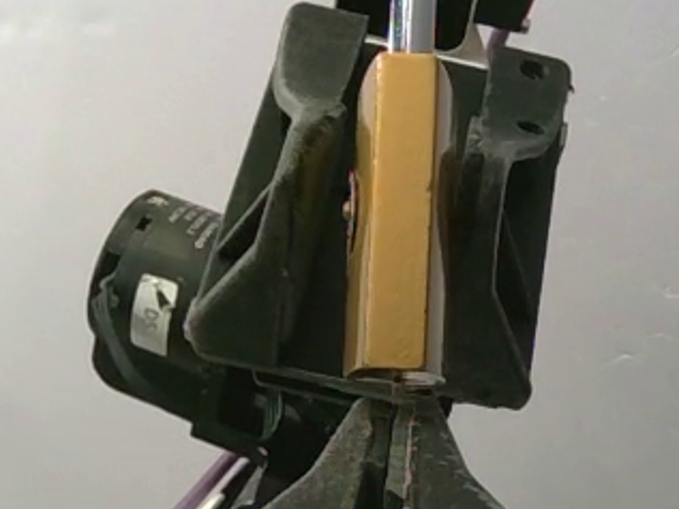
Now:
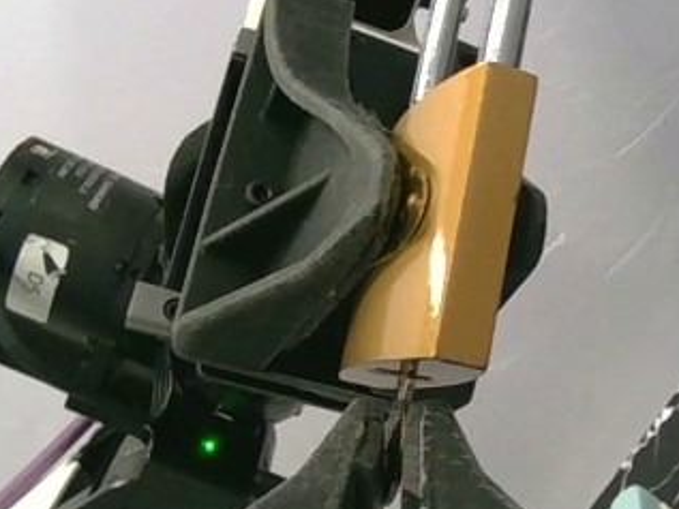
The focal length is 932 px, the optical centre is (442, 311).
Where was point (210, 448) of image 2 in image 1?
hidden
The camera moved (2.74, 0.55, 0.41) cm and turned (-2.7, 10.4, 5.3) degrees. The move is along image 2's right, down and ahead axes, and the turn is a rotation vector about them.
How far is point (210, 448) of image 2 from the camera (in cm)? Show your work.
Same point in image 1: hidden, so can't triangulate
Depth ≈ 30.8 cm
